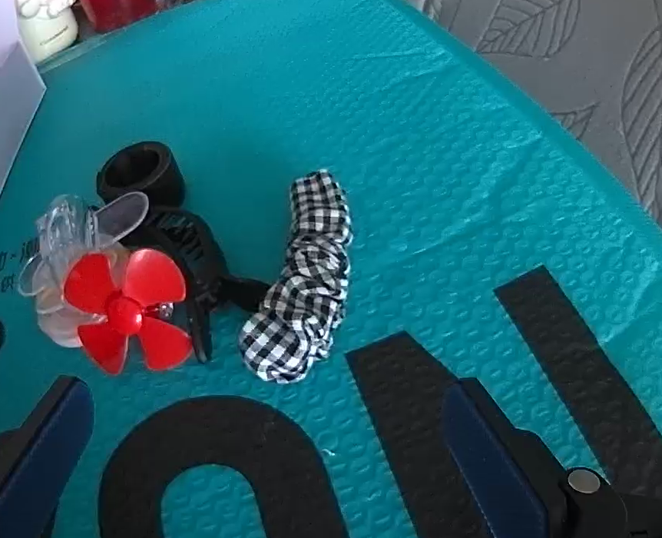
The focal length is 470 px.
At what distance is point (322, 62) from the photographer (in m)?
0.287

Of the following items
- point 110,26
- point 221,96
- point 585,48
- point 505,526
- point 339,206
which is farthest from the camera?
point 110,26

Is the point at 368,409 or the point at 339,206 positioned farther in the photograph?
the point at 339,206

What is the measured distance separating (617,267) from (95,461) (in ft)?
0.694

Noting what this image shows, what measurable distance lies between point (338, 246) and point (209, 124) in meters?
0.145

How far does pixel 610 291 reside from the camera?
15.9cm

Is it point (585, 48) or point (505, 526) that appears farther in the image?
point (585, 48)

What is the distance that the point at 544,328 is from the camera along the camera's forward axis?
158 millimetres

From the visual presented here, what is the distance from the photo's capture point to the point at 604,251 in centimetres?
17.0

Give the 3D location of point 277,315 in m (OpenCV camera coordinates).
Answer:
(-0.016, 0.014, 0.145)

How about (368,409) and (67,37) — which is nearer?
(368,409)

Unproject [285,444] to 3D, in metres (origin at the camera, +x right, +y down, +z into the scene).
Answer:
(-0.014, 0.058, 0.148)

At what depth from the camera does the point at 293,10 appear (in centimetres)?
33.5

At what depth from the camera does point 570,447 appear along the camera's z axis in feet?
0.426

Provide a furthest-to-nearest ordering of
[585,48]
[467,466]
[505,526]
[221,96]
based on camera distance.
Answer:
[585,48] → [221,96] → [467,466] → [505,526]

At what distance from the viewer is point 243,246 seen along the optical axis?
20.3cm

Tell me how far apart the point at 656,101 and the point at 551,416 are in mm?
272

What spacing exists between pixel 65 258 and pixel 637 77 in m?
0.385

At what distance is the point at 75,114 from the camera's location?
30.5 cm

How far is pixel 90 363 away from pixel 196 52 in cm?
25.6

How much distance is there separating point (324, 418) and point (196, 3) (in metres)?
0.393

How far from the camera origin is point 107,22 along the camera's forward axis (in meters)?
0.396

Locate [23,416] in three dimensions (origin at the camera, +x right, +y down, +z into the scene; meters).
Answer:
(-0.125, 0.063, 0.159)
